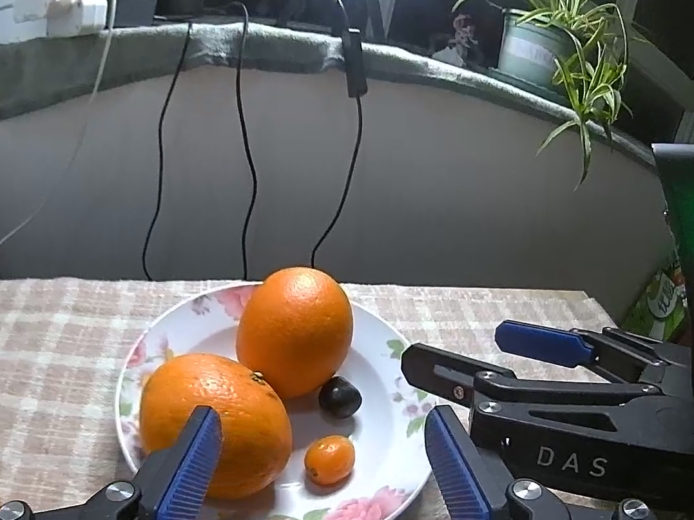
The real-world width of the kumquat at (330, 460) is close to 3 cm.
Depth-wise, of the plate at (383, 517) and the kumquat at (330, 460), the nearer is the plate.
